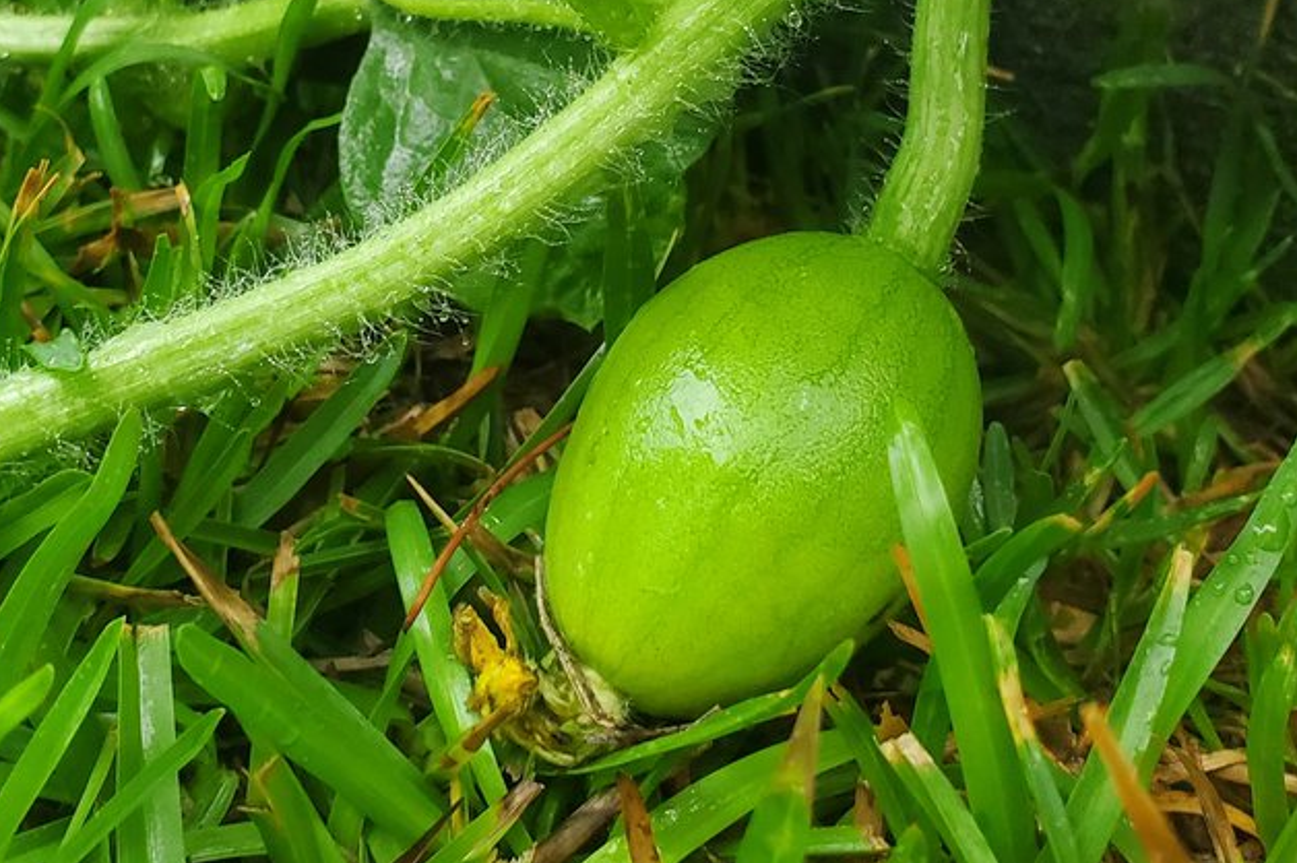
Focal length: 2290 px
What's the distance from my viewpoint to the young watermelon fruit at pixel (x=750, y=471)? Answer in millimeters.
216 millimeters
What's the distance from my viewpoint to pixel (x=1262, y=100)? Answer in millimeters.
304 millimeters
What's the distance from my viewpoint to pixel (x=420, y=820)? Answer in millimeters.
220 millimeters
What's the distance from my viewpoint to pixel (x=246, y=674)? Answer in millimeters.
221 millimeters
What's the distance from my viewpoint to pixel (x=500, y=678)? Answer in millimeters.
222 millimeters
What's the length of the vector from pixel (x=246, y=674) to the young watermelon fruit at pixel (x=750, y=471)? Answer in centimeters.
5.2 centimeters
